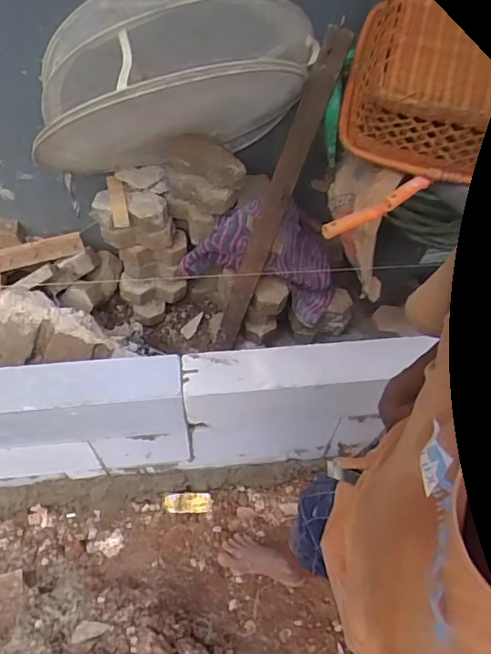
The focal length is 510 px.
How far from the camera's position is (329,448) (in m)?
1.49

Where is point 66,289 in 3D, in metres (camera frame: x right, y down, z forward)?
(-0.542, -0.114, 1.536)

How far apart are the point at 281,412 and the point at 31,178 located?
39.31 inches

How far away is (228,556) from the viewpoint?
4.586 ft

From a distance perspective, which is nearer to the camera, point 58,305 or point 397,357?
point 397,357

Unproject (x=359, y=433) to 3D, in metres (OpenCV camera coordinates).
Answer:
(0.316, 0.296, 1.404)

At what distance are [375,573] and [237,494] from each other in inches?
44.68

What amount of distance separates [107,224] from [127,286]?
0.778ft

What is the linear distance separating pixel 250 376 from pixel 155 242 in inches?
23.95

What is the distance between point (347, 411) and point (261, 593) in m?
0.56

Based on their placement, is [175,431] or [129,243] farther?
[129,243]

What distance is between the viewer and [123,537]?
4.800 feet

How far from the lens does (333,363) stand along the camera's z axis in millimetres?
1118

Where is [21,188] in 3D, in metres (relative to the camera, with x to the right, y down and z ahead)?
(-0.666, -0.412, 1.504)

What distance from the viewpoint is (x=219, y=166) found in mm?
1381

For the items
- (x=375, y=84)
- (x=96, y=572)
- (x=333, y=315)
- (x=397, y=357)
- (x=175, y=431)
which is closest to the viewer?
(x=375, y=84)

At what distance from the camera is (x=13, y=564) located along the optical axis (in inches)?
54.27

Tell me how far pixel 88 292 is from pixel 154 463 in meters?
0.57

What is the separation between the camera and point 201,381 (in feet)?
3.55

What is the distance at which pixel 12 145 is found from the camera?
1386 mm

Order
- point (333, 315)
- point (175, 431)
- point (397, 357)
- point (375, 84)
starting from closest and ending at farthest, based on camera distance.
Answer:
point (375, 84) → point (397, 357) → point (175, 431) → point (333, 315)

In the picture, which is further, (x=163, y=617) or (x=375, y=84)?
(x=163, y=617)

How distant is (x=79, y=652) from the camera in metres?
1.13
